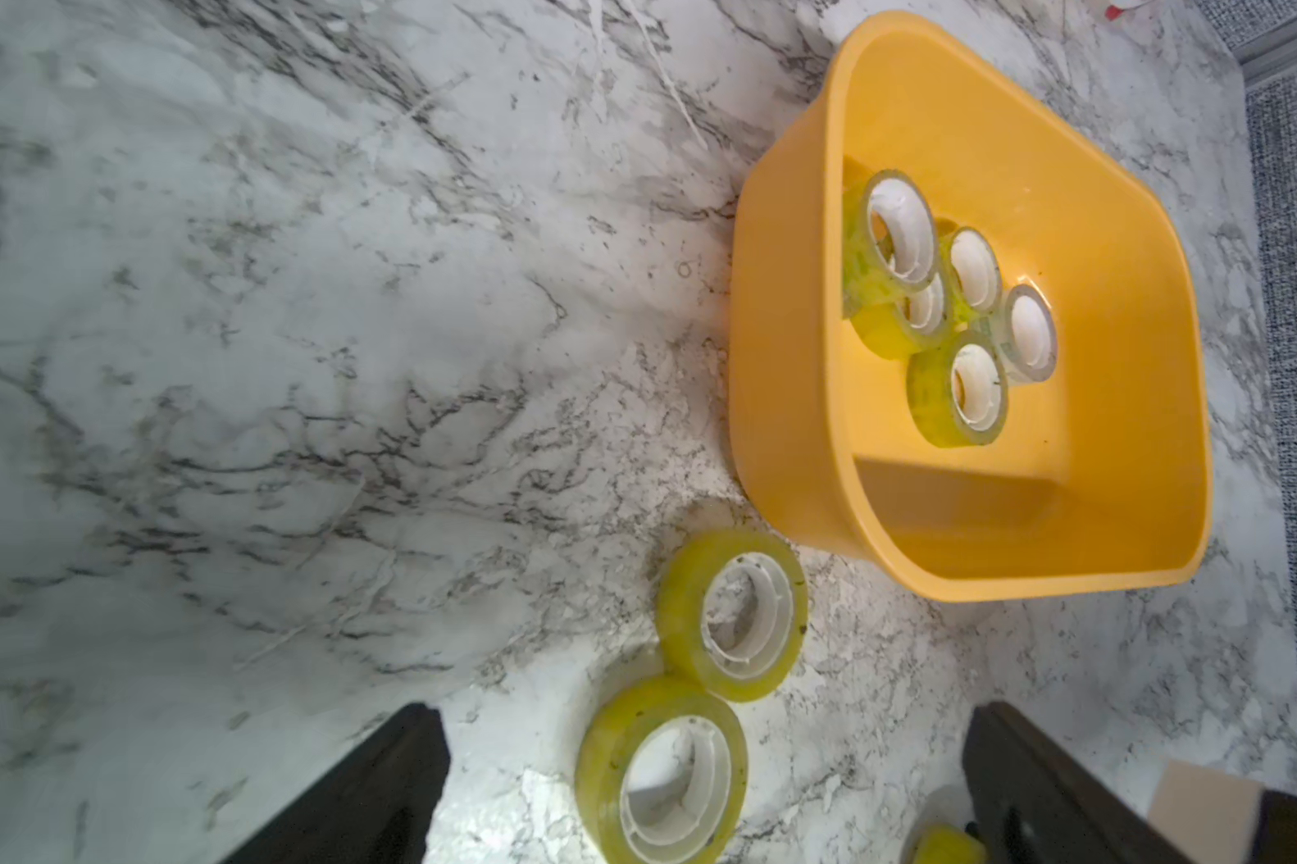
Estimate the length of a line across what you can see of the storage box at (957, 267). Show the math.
True size ≈ 15.7 cm
Opposite edges: (941, 29), (981, 601)
Size in the image = √((981 − 941)² + (601 − 29)²) = 573 px
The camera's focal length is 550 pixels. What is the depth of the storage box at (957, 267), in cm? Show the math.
Distance = focal length × true size ÷ size in the image = 550 × 15.7 ÷ 573 = 15.1 cm
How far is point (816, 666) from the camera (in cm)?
19.8
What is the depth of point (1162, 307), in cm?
26.2
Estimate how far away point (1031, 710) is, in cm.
26.4
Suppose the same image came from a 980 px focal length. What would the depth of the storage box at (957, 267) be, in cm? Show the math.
Distance = focal length × true size ÷ size in the image = 980 × 15.7 ÷ 573 = 26.9 cm
